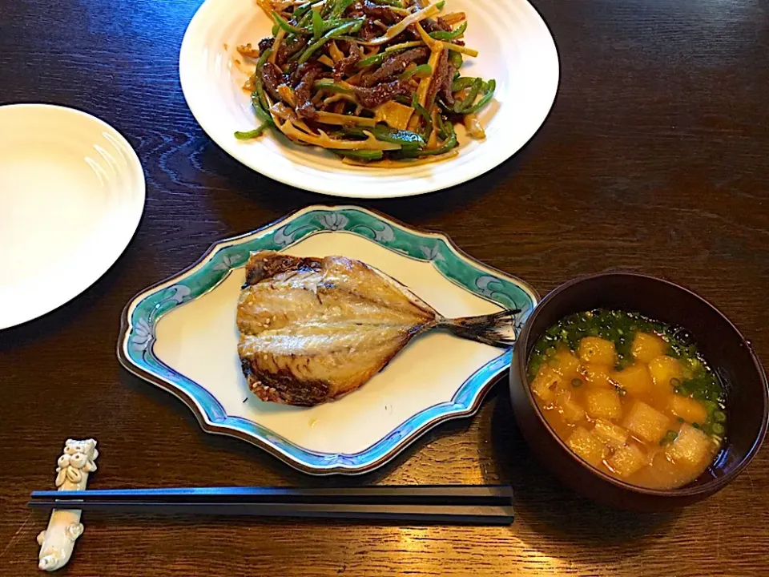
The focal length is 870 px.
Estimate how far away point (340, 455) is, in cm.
41.6
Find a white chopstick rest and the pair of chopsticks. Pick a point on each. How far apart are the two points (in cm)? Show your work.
White chopstick rest: at (66, 518), depth ≈ 40.4 cm
Pair of chopsticks: at (303, 501), depth ≈ 40.6 cm
Gap in the image plane ≈ 11.0 cm
Depth gap = 40.6 - 40.4 = 0.2 cm
Total distance = sqrt(gap in the image plane^2 + depth gap^2) = sqrt(11.0^2 + 0.2^2) = 11.0 cm
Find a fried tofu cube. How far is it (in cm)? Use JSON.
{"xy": [646, 422], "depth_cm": 39.5}
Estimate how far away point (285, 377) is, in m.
0.427
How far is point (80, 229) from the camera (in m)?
0.498
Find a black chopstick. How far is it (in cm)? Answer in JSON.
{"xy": [308, 512], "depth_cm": 40.4}
